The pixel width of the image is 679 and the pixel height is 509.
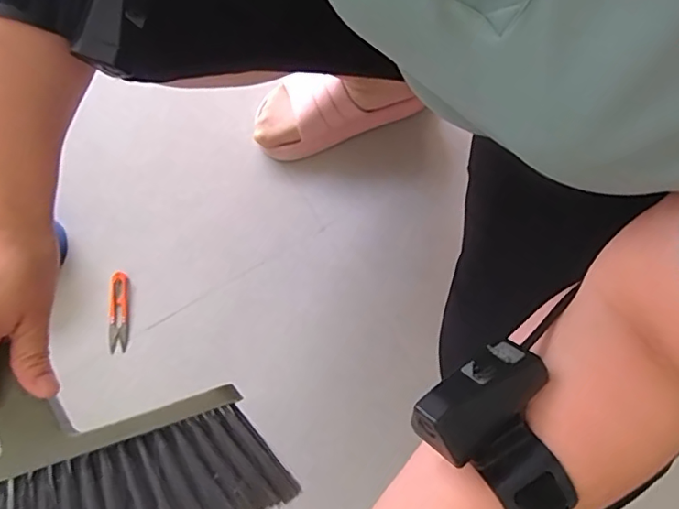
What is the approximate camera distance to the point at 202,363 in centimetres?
66.6

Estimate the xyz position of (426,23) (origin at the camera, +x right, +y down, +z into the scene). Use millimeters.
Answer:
(41, -110, 248)

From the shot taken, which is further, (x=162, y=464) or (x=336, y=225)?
(x=336, y=225)

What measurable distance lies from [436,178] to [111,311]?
464mm

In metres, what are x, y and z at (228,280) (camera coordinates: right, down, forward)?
(-0.149, 0.035, 0.706)

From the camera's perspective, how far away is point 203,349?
673 millimetres

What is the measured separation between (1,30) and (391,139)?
0.511 m

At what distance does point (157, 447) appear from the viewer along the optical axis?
0.349m

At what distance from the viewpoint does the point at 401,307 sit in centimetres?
68.5

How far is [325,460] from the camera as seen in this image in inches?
24.96

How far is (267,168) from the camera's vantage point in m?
0.752

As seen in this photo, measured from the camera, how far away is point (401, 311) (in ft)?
2.244

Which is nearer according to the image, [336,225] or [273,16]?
[273,16]

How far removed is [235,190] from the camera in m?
0.746

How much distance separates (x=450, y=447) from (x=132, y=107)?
0.670 meters

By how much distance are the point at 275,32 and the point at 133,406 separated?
46.1cm

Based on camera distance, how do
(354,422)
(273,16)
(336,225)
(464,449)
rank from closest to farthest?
1. (464,449)
2. (273,16)
3. (354,422)
4. (336,225)

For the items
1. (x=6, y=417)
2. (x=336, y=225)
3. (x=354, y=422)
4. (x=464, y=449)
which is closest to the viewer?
(x=464, y=449)

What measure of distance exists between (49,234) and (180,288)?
36.3 cm

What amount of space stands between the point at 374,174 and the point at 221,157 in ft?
0.729

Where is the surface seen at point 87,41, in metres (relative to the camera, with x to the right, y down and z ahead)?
(-0.150, -0.127, 0.314)

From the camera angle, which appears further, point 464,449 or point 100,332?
point 100,332

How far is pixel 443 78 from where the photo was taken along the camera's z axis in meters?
0.275
